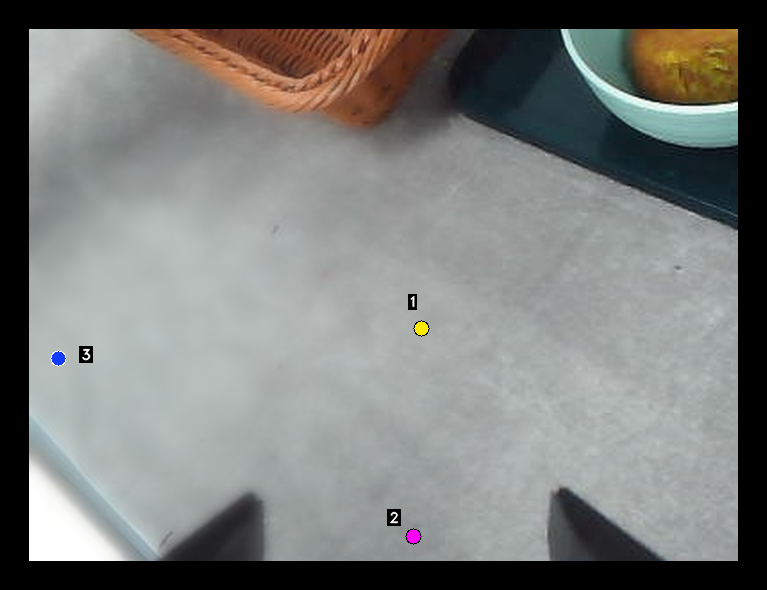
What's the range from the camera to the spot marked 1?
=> 0.354 m
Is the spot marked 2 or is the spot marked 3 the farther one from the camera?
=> the spot marked 3
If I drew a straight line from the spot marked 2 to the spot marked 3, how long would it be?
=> 0.227 m
